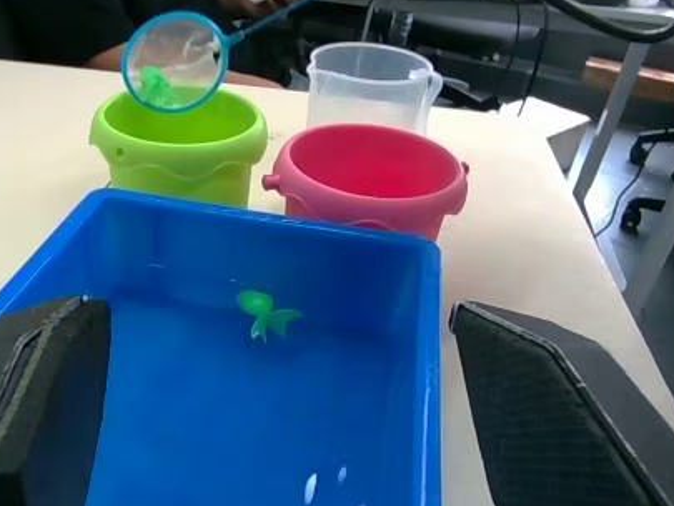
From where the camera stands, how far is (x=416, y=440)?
0.238m

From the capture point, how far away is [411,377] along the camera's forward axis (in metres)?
0.276

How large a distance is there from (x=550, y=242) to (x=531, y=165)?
14.8cm

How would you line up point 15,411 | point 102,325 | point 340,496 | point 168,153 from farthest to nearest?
point 168,153 > point 340,496 > point 102,325 > point 15,411

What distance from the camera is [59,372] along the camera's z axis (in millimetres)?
66

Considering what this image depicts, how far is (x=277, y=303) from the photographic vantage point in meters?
0.380

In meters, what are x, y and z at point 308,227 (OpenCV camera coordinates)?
(-0.017, -0.014, 0.362)

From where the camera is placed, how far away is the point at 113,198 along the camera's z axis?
363mm

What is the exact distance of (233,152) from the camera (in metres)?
0.420

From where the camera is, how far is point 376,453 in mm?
306

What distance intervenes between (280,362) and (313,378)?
21mm

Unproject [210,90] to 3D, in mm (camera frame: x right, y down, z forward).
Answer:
(-84, -107, 429)

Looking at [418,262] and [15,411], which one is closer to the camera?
[15,411]

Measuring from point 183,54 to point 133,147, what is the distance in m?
0.071

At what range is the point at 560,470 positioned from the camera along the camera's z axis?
0.071 meters

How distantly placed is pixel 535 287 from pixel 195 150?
0.824 feet

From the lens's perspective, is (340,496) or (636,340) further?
(636,340)
